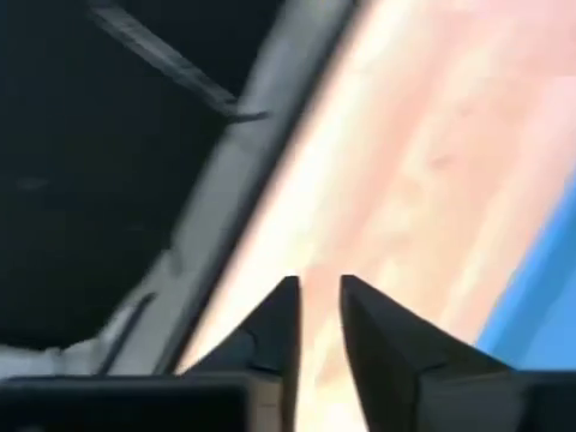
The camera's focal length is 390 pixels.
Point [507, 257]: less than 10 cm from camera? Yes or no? no
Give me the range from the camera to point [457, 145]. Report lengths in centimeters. approximately 34.1 cm
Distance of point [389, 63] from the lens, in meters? approximately 0.441 m
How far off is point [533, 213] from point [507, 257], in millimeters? approximately 37 mm
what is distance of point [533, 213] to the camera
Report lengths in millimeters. approximately 278 mm
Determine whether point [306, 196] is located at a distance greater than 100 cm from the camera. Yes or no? no
